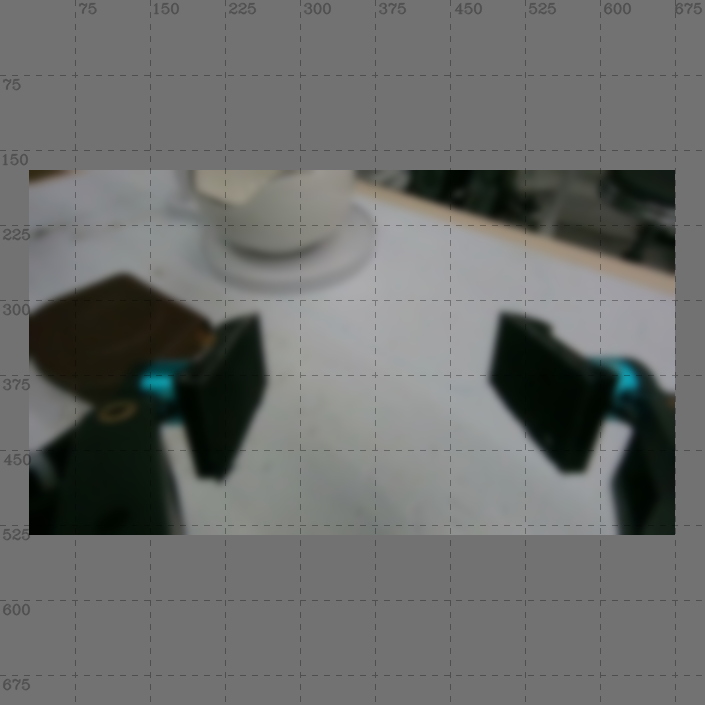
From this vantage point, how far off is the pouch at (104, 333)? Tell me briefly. It's about 21.1cm away.
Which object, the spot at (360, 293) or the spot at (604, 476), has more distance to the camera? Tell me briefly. I'd go with the spot at (360, 293).
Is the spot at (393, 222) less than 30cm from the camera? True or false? False.
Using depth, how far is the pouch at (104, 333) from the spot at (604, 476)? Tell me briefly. Looks like 30.6cm.
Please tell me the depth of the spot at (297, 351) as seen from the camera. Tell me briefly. The spot at (297, 351) sits about 23.6cm away.
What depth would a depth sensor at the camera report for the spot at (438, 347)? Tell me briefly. The depth is 23.8cm.
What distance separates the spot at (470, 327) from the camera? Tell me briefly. The depth is 25.1cm.
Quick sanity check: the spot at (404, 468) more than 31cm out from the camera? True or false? False.
